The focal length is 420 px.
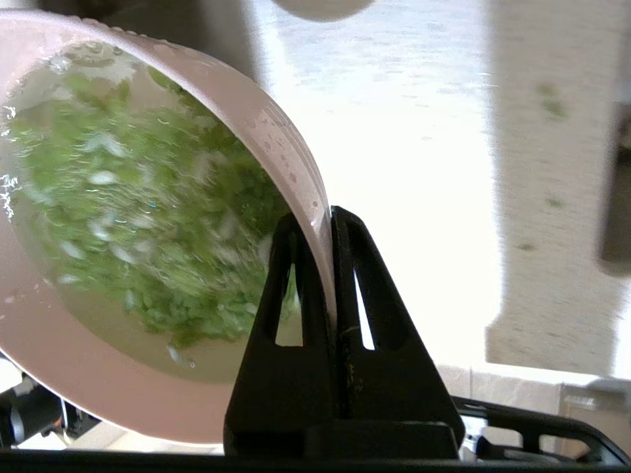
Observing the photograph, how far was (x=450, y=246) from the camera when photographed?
363 mm

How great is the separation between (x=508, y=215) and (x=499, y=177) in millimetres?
32

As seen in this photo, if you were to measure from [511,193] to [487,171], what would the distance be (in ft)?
0.079

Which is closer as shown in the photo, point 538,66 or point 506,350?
point 538,66

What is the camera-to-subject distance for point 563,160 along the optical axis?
0.298m

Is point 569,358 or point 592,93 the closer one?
point 592,93

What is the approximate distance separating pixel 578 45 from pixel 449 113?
81 mm

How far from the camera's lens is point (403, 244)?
0.376 meters

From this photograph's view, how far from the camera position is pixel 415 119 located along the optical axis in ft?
1.047

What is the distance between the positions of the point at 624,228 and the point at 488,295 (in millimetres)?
108

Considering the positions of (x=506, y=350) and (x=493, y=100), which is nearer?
(x=493, y=100)

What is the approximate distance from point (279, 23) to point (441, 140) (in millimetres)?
150

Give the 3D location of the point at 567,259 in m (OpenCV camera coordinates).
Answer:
(0.189, 0.018, 0.331)

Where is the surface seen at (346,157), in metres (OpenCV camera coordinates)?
(0.025, -0.066, 0.356)

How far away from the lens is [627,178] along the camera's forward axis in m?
0.298

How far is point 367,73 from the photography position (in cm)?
31.6

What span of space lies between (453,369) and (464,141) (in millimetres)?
224

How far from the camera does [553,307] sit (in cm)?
35.2

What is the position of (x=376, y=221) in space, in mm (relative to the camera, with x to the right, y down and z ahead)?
(52, -14, 372)

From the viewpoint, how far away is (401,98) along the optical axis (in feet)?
1.037

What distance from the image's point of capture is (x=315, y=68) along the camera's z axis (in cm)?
32.7
